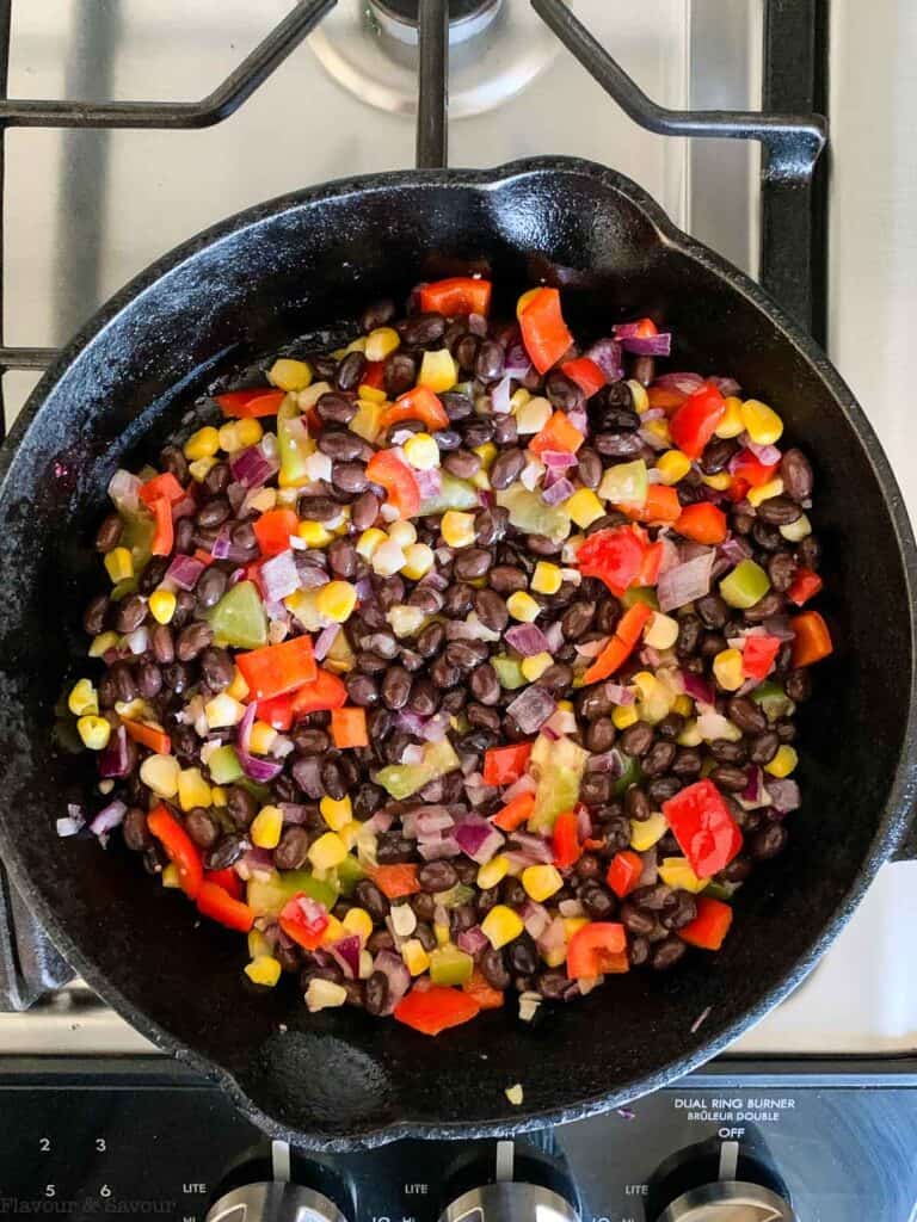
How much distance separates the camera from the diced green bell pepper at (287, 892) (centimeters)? The estimated depth of the diced green bell pepper at (287, 892) from the camera is 61.4 cm.
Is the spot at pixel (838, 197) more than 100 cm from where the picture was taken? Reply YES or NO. NO
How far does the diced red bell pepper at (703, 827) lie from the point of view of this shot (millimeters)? Looking through the camera, the diced red bell pepper at (703, 827) is about 605 mm away.
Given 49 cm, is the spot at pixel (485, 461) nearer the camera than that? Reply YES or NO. NO
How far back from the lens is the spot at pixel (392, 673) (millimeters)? The spot at pixel (392, 673) sits 610 mm from the camera.
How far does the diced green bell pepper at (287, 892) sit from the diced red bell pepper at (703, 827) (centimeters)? The distance separating the diced red bell pepper at (703, 827) and the diced green bell pepper at (287, 892) is roughly 12.9 cm.
